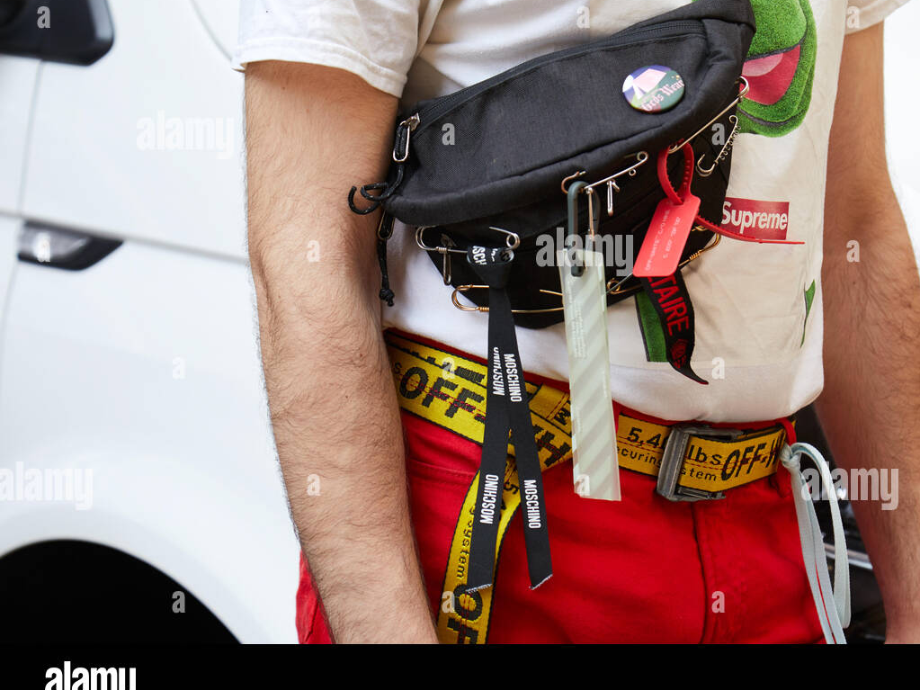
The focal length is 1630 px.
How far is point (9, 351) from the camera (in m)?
1.52
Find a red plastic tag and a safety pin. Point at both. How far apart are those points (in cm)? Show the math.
Red plastic tag: at (666, 237), depth ≈ 102.9 cm
Safety pin: at (486, 309), depth ≈ 108.6 cm
Gap across the image ≈ 12.6 cm
Depth gap = 108.6 - 102.9 = 5.7 cm
Distance = √(gap across the image² + depth gap²) = √(12.6² + 5.7²) = 13.8 cm
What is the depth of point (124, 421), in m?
1.45
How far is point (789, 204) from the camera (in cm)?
112.7
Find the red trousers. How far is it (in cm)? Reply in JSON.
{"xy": [614, 561], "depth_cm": 113.7}
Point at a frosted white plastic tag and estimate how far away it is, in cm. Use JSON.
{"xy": [591, 376], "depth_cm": 102.4}
